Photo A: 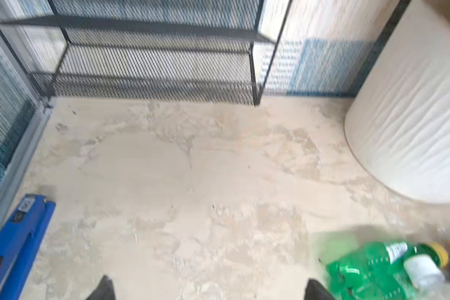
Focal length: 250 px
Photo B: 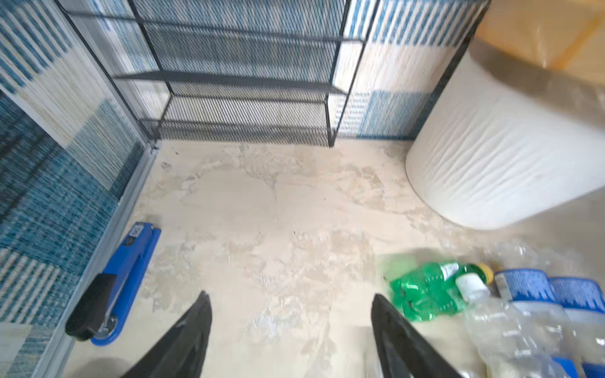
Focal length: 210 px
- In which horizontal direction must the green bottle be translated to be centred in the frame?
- Left.
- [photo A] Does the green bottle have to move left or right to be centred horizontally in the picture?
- Left.
